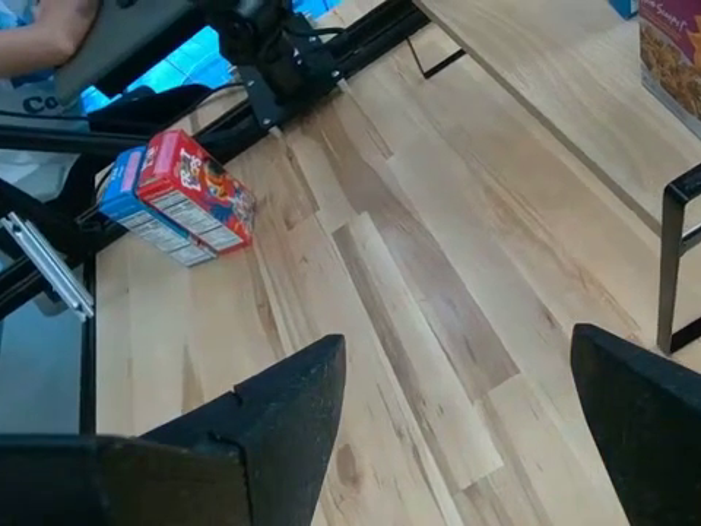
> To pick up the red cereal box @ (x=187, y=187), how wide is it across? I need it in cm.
The red cereal box @ (x=187, y=187): about 8.1 cm.
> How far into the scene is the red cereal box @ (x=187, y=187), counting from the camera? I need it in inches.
18.4 in, roughly.
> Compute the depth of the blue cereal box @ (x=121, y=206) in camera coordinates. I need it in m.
0.466 m from the camera.
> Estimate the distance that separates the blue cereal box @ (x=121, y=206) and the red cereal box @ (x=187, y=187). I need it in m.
Roughly 0.068 m.
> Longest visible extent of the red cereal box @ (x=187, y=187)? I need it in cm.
13.0 cm or so.
